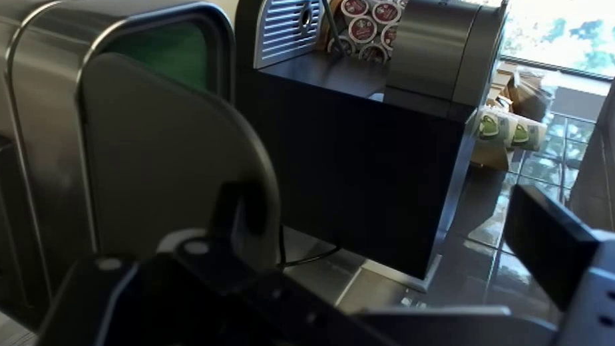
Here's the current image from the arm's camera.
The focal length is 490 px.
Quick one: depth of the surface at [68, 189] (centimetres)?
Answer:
around 23.3 centimetres
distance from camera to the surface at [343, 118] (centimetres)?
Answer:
around 64.4 centimetres
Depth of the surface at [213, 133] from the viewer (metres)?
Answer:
around 0.176 metres
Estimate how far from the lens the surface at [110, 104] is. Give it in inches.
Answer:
around 7.8 inches
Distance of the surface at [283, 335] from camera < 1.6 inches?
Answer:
no
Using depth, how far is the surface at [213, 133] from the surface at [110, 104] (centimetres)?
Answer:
around 5.5 centimetres
